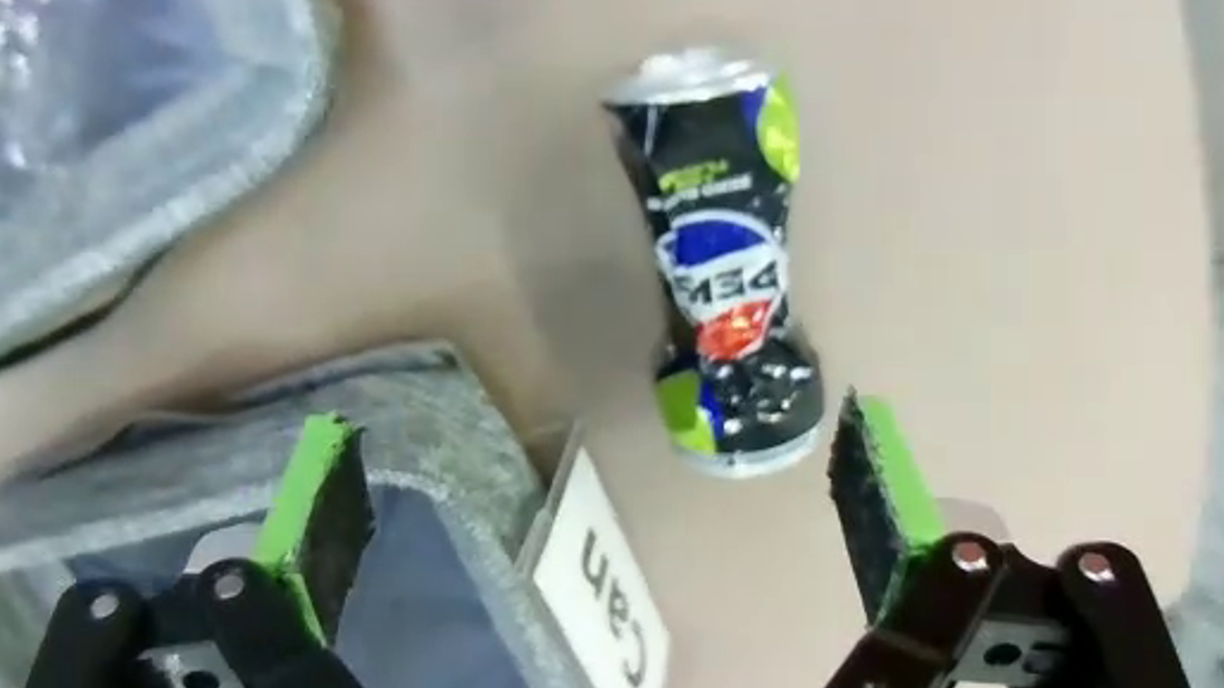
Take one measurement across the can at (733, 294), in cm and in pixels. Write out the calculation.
True span ≈ 14.0 cm
Edge pixels: (689, 51), (766, 473)
Span in the image = √((766 − 689)² + (473 − 51)²) = 429 px
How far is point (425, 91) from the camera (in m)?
0.279
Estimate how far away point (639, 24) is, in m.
0.282
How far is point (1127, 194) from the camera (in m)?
0.322
